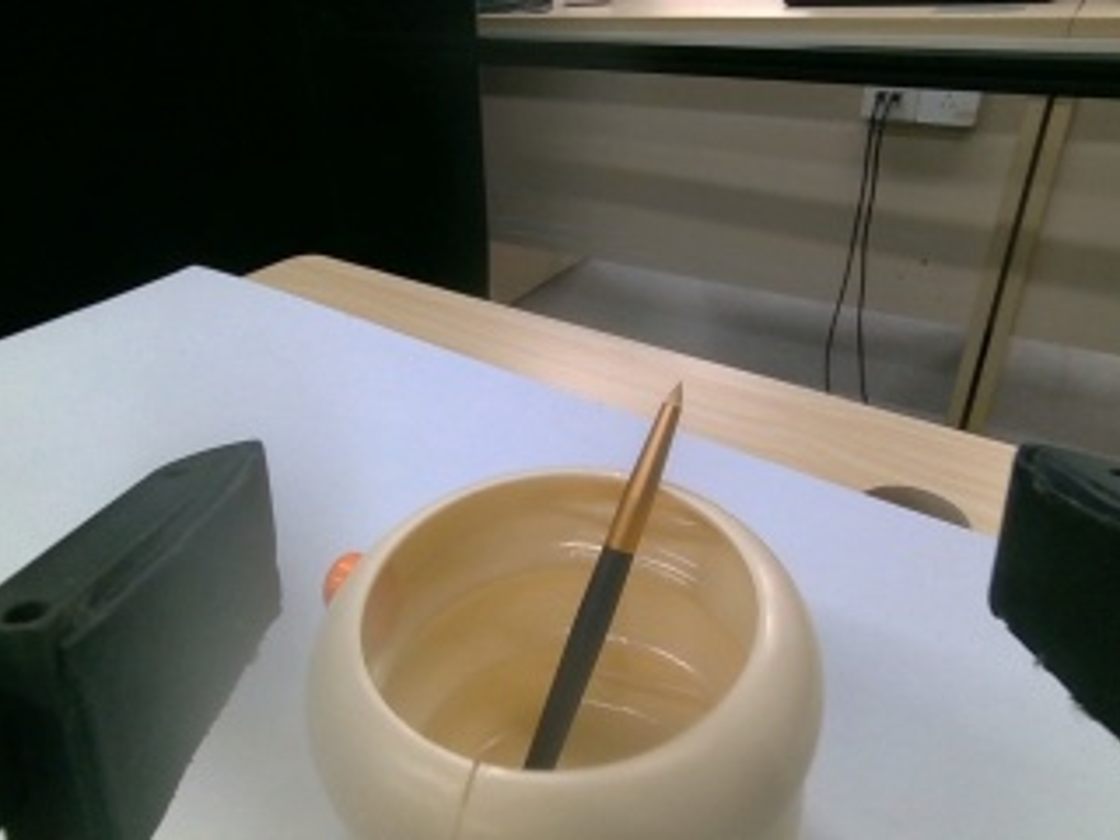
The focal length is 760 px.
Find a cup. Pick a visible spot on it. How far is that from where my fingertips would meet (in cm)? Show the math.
Where the fingertips would meet: pixel (622, 462), depth ~ 11.2 cm
Cup: pixel (684, 764), depth ~ 11.9 cm
Forward = object depth - fingertip depth = 11.9 - 11.2 = 0.7 cm
Right of the fingertips ~ 1.0 cm
Down from the fingertips ~ 4.8 cm
Distance = sqrt(forward**2 + right**2 + down**2) = sqrt(0.7**2 + 1.0**2 + 4.8**2) = 5.0 cm
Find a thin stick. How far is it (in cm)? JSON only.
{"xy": [607, 582], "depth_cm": 16.9}
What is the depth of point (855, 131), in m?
1.264
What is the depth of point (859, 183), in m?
1.298
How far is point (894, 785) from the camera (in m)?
0.214
